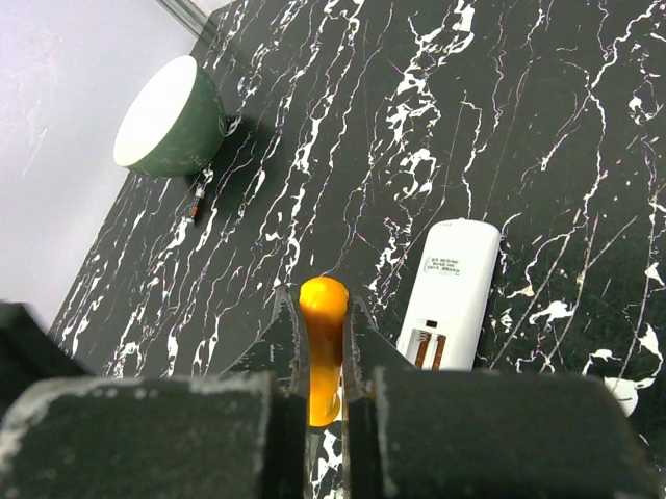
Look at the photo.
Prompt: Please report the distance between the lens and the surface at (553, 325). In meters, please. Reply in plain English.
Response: The surface at (553, 325) has a depth from the camera of 0.214 meters.

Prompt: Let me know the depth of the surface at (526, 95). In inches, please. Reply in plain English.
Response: From the viewpoint of this photo, the surface at (526, 95) is 11.0 inches away.

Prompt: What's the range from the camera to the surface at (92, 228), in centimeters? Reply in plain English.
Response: The camera sees the surface at (92, 228) at a depth of 64.5 centimeters.

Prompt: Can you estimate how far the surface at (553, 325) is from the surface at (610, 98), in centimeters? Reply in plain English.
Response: The vector from the surface at (610, 98) to the surface at (553, 325) has a length of 14.4 centimeters.

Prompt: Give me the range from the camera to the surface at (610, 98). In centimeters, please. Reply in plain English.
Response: In camera coordinates, the surface at (610, 98) has a depth of 24.3 centimeters.

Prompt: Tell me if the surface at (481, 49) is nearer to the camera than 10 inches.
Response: no

